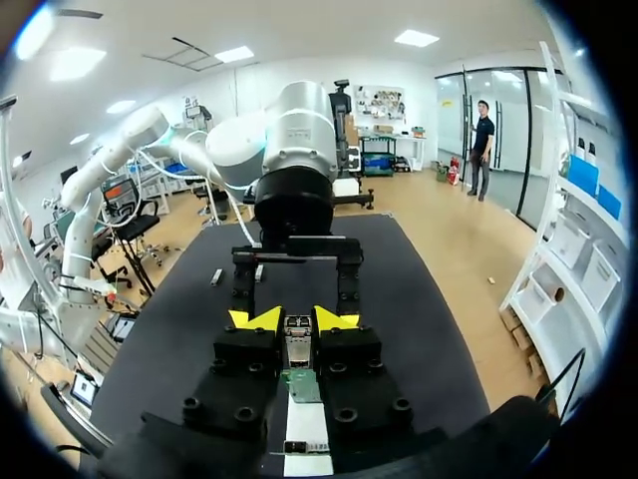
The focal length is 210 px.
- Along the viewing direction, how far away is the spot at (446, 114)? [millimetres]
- 3059 mm
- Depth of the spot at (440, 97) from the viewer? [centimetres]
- 300.5 cm
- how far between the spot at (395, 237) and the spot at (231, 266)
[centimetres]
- 45.4 cm
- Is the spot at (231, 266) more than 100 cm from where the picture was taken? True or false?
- False
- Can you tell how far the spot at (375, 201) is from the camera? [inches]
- 102.1 in
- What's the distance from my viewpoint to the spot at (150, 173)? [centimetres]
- 321.9 cm
